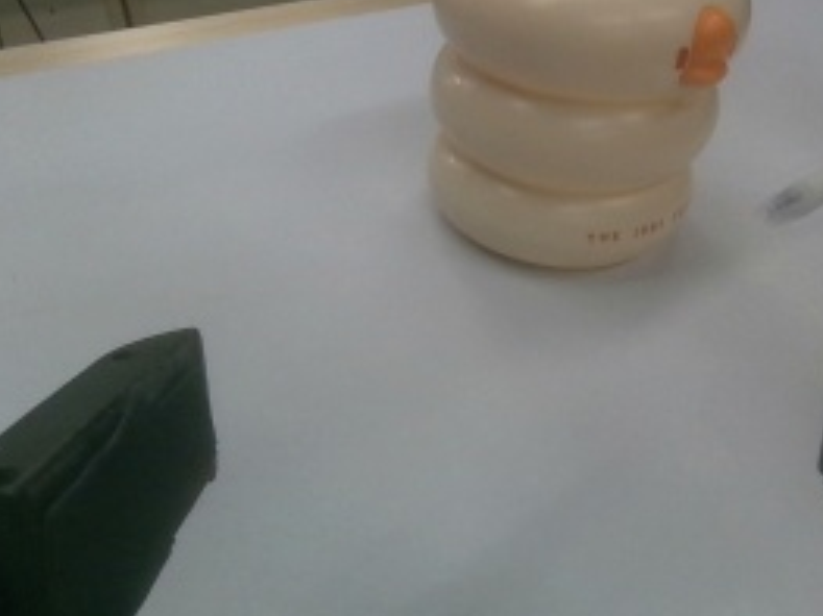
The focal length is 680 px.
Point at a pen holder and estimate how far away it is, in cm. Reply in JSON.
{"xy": [580, 60], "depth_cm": 19.5}
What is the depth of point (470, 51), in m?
0.21
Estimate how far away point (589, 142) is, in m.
0.21
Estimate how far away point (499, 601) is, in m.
0.16
